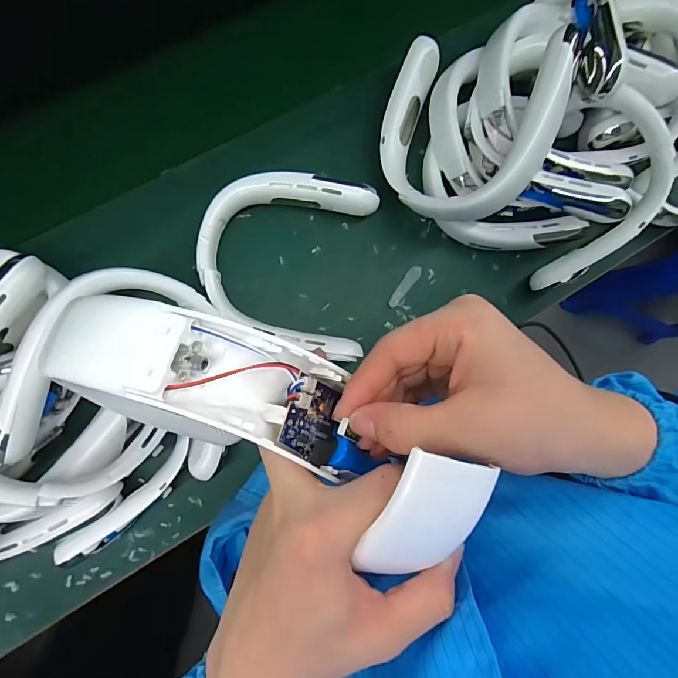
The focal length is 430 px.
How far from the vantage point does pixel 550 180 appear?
462 millimetres

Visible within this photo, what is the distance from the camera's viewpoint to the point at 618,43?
1.355 feet

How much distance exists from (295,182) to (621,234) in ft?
1.268

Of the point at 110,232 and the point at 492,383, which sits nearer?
the point at 492,383

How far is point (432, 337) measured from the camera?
18.3 cm

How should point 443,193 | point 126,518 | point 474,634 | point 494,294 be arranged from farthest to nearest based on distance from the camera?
point 494,294
point 443,193
point 126,518
point 474,634

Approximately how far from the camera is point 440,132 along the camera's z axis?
1.656ft

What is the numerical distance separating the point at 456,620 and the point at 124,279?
1.297 ft

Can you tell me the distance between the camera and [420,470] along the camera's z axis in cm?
16.4

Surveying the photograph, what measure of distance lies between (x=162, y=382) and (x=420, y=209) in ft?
1.369

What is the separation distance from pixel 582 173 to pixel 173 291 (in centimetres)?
47.2

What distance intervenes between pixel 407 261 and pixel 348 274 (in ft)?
0.268

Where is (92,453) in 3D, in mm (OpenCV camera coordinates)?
(-235, 110, 411)

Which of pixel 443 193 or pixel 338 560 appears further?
pixel 443 193

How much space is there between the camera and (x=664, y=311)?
1.382 meters

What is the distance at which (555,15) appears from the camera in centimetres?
47.8

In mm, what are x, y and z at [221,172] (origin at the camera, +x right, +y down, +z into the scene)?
(-146, -209, 537)

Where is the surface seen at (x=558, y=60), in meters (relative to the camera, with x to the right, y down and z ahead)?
(0.208, -0.265, 0.408)

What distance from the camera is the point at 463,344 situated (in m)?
0.179

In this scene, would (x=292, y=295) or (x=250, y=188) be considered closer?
(x=250, y=188)

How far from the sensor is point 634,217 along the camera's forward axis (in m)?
0.502

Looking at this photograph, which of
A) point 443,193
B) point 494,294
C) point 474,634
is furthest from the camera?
point 494,294

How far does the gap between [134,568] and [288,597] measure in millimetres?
415
